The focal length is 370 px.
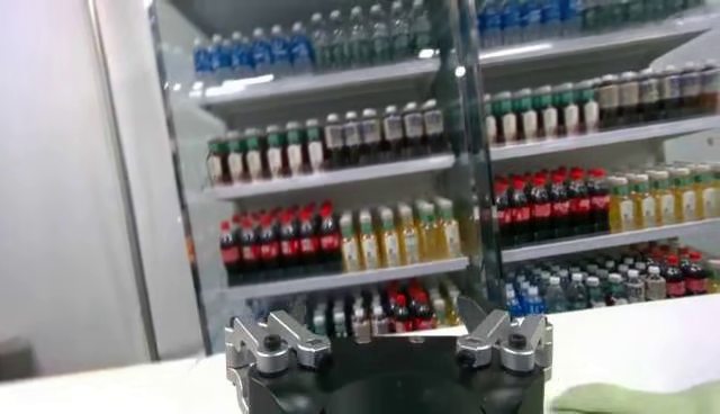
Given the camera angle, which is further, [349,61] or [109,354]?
[109,354]

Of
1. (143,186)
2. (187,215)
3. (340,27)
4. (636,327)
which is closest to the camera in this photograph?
(636,327)

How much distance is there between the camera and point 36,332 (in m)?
1.964

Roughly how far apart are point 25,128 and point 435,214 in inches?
82.75

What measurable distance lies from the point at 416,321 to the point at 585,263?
76.2cm

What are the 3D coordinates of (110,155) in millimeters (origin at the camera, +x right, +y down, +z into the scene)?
(-1287, -294, 1898)

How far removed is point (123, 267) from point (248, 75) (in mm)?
1287

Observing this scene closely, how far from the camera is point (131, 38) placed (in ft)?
6.119

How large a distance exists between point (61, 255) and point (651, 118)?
2748mm

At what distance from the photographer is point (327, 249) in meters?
1.318

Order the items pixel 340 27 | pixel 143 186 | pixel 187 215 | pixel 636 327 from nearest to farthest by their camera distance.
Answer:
pixel 636 327 → pixel 187 215 → pixel 340 27 → pixel 143 186

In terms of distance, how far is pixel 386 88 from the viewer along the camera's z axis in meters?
1.475

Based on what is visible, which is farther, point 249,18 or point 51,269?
point 51,269

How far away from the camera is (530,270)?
4.805 ft

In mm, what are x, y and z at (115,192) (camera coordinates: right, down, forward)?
(-1269, -104, 1908)

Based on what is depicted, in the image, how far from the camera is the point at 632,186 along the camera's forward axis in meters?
1.306

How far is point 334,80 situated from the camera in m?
1.332

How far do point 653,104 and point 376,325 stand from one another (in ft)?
4.148

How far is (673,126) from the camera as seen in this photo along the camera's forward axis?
1.281 meters

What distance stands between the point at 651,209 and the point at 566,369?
117.6 centimetres

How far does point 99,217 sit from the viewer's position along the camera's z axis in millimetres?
1913

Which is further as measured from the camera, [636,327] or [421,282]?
[421,282]

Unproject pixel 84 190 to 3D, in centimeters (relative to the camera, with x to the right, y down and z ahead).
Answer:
(-142.5, -11.5, 190.4)
